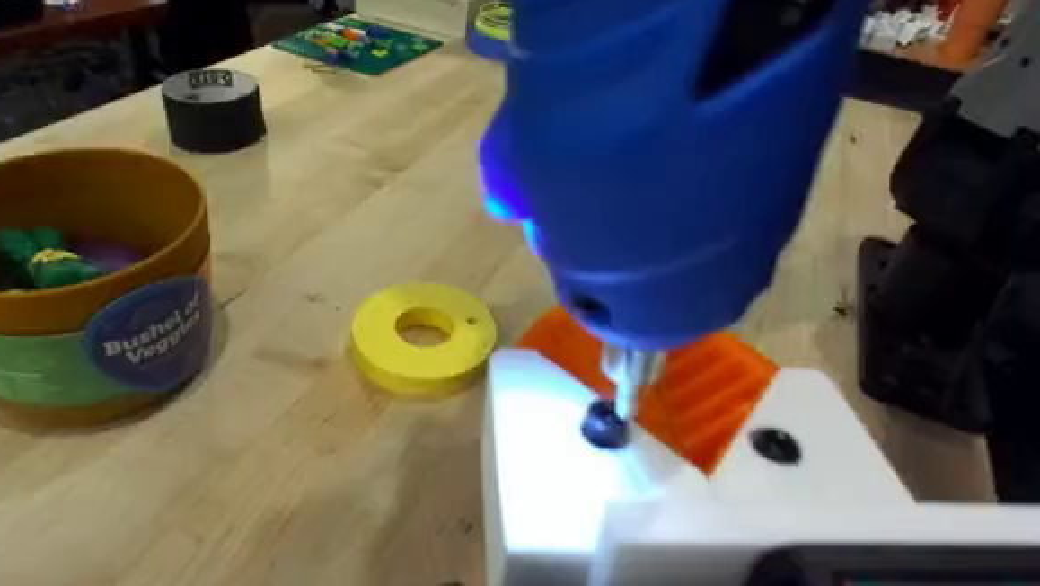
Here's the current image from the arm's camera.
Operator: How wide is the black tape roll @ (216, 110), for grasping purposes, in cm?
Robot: 8.0cm
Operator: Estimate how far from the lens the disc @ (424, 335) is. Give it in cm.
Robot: 41.4cm
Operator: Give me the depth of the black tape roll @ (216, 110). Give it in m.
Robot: 0.570m
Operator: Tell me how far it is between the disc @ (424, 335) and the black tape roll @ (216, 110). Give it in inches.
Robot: 12.0in
